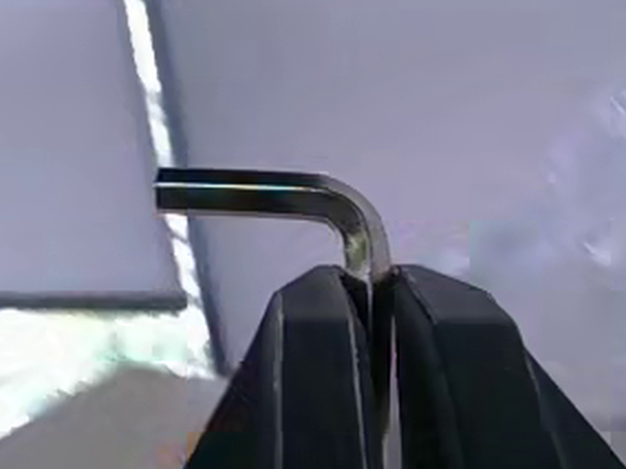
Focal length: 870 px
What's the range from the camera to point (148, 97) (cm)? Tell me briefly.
Approximately 93.3 cm.
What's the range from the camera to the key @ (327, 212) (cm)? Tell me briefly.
Approximately 10.6 cm.
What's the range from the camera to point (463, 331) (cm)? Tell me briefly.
Approximately 7.7 cm.
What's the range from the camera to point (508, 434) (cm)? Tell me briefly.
Approximately 6.8 cm.
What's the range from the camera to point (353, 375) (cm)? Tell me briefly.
Approximately 7.3 cm.
